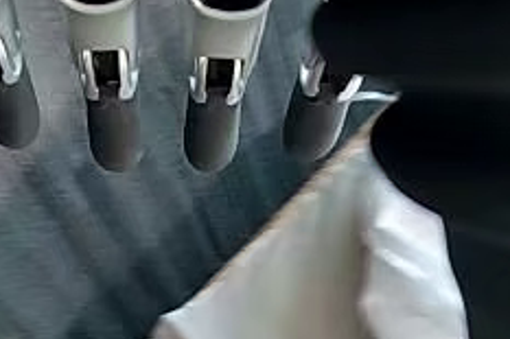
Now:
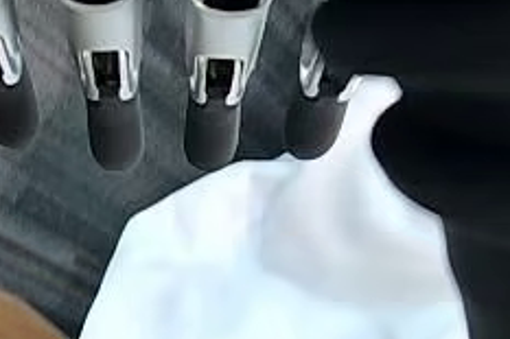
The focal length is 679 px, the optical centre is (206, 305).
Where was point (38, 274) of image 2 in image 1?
out of view
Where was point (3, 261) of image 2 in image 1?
out of view
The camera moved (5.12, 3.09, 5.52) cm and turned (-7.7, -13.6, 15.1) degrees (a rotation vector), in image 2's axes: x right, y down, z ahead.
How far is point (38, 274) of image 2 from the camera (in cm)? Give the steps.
Match in image 1: out of view, so can't triangulate
Depth by eye ≈ 69.8 cm
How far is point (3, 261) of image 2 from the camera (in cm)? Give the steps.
Match in image 1: out of view, so can't triangulate
Depth by eye ≈ 67.5 cm
